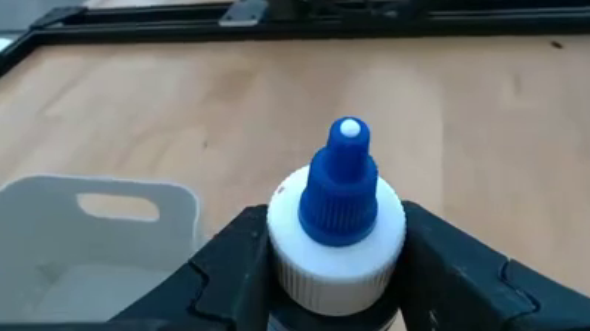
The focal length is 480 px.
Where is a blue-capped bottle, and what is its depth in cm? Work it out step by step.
Pixel: (334, 207)
Opposite edges: (276, 254), (399, 256)
Span in pixels = sqrt((399 - 276)**2 + (256 - 254)**2) = 123 px
True span ~ 2.2 cm
Distance = focal length * true span / span in pixels = 480 * 2.2 / 123 = 8.6 cm
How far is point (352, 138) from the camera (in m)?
0.078
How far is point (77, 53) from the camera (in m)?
0.631
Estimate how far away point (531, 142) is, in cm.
36.3
